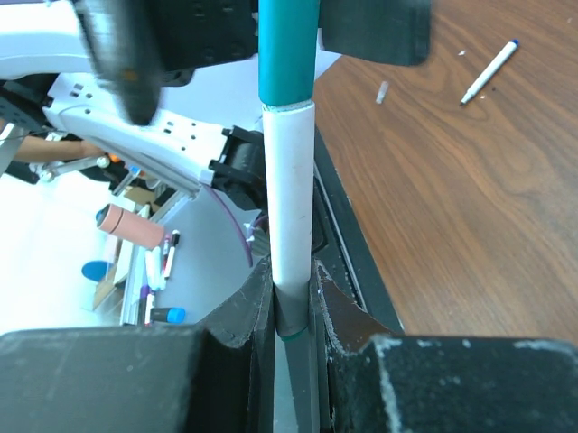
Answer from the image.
In terms of depth, which comes first from the camera: the point at (279, 331) or the point at (63, 207)?
The point at (279, 331).

What's the range from the camera to the point at (223, 402)? In centimetres, please.
5.3 centimeters.

what's the real distance the point at (11, 214) to the point at (510, 299)
In centimetres, please.
277.5 centimeters.

Find the distance between the point at (63, 207) and the point at (554, 401). In centimetres, please.
297.8 centimeters.

If I'm looking through this camera, how far away is the point at (11, 214)? In centimetres, please.
222.6 centimeters.

